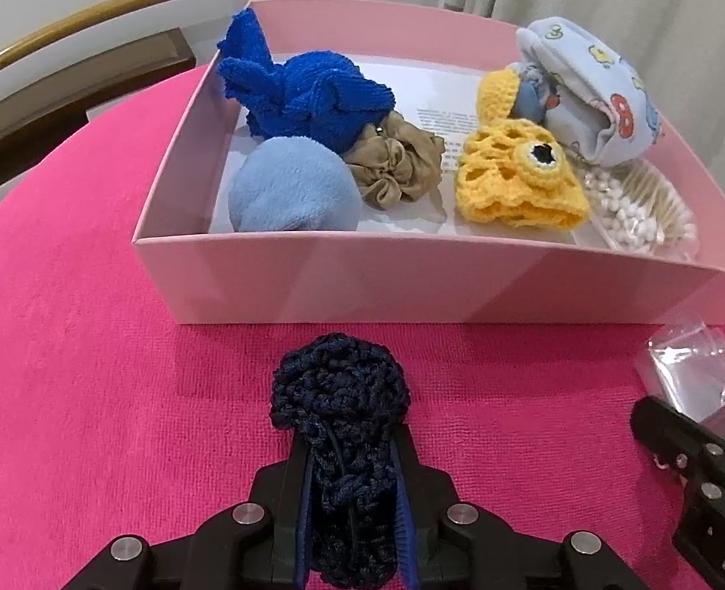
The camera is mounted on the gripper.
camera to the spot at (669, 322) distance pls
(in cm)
approximately 18.6 cm
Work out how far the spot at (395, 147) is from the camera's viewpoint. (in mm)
approximately 186 mm
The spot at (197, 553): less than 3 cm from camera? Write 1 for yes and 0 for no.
0
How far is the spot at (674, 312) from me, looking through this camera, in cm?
approximately 17.7 cm
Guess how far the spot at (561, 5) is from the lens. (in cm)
approximately 81.9 cm
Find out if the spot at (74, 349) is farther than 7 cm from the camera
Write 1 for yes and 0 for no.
1
